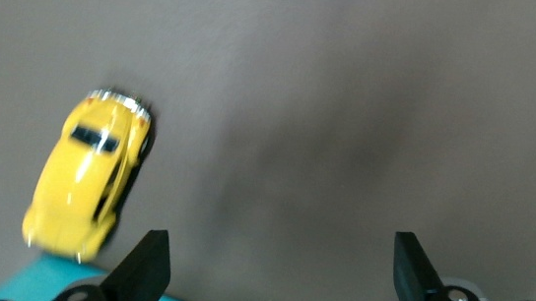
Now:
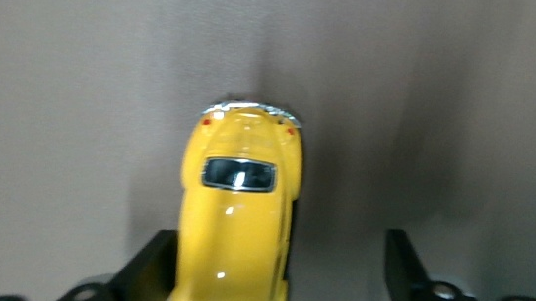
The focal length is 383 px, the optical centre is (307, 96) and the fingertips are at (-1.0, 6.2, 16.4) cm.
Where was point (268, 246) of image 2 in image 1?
[98, 187]
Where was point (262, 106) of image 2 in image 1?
[130, 100]
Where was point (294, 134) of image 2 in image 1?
[143, 124]
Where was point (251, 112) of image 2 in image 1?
[120, 103]
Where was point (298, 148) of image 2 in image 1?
[143, 133]
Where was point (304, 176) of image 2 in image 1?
[148, 153]
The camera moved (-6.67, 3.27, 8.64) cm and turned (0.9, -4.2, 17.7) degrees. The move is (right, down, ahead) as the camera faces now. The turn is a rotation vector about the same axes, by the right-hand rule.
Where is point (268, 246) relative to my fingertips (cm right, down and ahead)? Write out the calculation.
Match in image 1: (98, 187)
Lens distortion: small
Without the rotation = (98, 187) rotated by (-0.9, 4.2, -17.7) degrees = (169, 244)
Parallax in x = 169 - 268 = -99 px
Pixels from centre = 169 - 307 = -138 px
Depth = (focal length × move right - pixels from centre × move ahead) / parallax = (383 × (-6.67) - (-138) × 8.64) / (-99) = (-2554.61 - (-1192.32)) / (-99) = -1362.29 / (-99) = 13.8 cm
Right of the camera = (x - centre x) × depth / focal length = (268 - 307) × 13.8 / 383 = -1.4 cm
Down from the camera = (y - centre y) × depth / focal length = (246 - 96) × 13.8 / 383 = 5.4 cm
Offset = (right, down, depth) - fingertips = (-1.4, 5.4, 13.8) - (-1.0, 6.2, 16.4) = (-0.4, -0.8, -2.6) cm
Would the fingertips close on that exact spot? maybe
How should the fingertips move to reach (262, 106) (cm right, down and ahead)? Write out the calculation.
Match in image 1: (130, 100)
Lens distortion: small
Without the rotation = (130, 100) rotated by (-0.9, 4.2, -17.7) degrees = (173, 154)
Parallax in x = 173 - 262 = -89 px
Pixels from centre = 173 - 307 = -134 px
Depth = (focal length × move right - pixels from centre × move ahead) / parallax = (383 × (-6.67) - (-134) × 8.64) / (-89) = (-2554.61 - (-1157.76)) / (-89) = -1396.85 / (-89) = 15.7 cm
Right of the camera = (x - centre x) × depth / focal length = (262 - 307) × 15.7 / 383 = -1.8 cm
Down from the camera = (y - centre y) × depth / focal length = (106 - 96) × 15.7 / 383 = 0.4 cm
Offset = (right, down, depth) - fingertips = (-1.8, 0.4, 15.7) - (-1.0, 6.2, 16.4) = (-0.8, -5.8, -0.7) cm
Would the fingertips close on that exact spot? no
